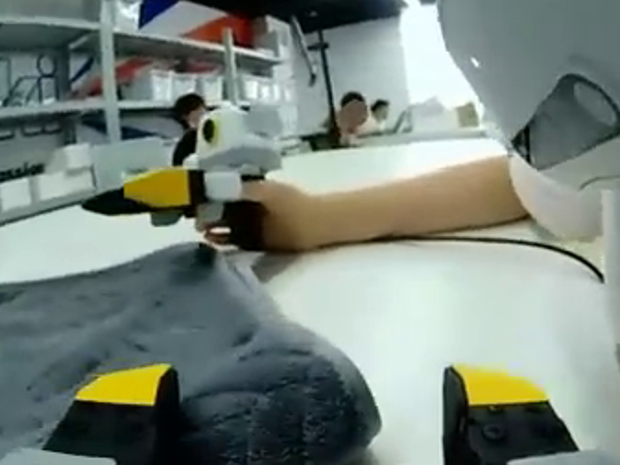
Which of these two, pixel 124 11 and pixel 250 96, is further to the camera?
pixel 250 96

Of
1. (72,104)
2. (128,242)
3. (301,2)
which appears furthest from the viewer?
(301,2)

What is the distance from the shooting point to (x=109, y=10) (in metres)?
2.171

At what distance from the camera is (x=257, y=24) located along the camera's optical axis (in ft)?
15.967

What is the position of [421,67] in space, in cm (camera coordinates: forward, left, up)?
(548.8, -173.6, 252.0)

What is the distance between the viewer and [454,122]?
138.03 inches

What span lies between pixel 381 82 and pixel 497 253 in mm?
6014

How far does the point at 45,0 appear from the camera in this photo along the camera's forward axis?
2209mm

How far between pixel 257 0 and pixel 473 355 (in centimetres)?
521.2

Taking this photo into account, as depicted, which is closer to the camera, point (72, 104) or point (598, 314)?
point (598, 314)

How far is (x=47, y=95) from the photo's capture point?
7.886ft

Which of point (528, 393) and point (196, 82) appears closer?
point (528, 393)

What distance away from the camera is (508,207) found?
0.355m

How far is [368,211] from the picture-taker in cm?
37.2

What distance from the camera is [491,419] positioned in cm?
8.1

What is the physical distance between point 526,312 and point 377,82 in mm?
6121

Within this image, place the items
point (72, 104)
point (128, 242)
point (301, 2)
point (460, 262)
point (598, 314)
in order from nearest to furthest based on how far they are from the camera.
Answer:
point (598, 314)
point (460, 262)
point (128, 242)
point (72, 104)
point (301, 2)

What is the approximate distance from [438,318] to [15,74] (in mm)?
3167

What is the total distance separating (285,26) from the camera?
17.288ft

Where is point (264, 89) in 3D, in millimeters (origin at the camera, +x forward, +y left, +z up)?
(4334, 530, 1660)

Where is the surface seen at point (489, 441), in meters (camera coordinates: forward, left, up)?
(0.075, -0.042, -0.050)

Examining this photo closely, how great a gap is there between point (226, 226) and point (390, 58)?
6041 mm

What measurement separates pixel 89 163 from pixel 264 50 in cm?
326.2
